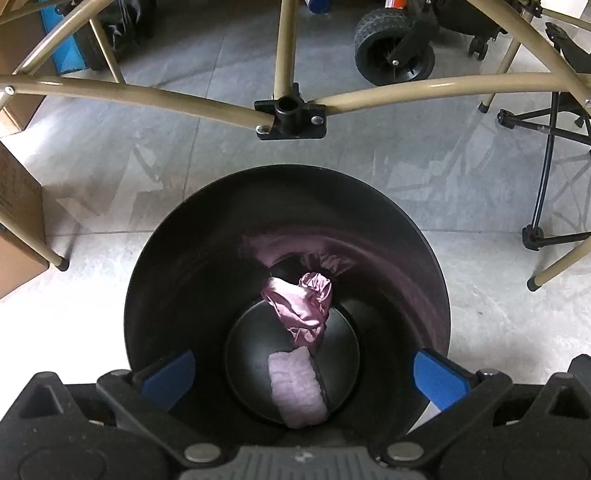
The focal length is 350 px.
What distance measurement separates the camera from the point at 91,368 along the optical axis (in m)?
0.443

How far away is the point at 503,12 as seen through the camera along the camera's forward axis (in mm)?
123

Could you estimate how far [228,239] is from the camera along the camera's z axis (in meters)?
0.302

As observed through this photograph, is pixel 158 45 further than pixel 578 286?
Yes

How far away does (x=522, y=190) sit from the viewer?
1.888 ft

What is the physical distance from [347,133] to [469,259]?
12.53 inches

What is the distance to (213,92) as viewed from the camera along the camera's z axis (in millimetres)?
686

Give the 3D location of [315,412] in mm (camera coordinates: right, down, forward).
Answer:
(24, 213, 391)

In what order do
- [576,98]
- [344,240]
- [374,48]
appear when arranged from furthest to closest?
[374,48], [344,240], [576,98]

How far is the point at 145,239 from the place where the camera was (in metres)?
0.538

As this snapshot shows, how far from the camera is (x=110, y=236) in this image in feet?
1.777

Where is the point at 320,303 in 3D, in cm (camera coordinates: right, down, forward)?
(2.9, 7.4, 39.9)

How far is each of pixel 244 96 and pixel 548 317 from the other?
0.723 m

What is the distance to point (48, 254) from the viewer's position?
0.466 meters

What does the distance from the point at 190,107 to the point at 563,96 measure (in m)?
0.744

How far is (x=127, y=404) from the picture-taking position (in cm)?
7.1

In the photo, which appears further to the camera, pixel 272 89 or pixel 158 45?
pixel 158 45

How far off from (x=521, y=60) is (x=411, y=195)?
73.5cm

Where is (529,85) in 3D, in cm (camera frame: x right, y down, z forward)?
(15.5, -10.8, 17.6)

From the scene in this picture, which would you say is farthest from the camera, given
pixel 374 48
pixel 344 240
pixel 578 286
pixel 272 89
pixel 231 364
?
pixel 272 89

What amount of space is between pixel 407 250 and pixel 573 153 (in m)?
0.758

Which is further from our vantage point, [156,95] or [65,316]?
[65,316]

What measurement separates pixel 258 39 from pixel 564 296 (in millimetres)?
895
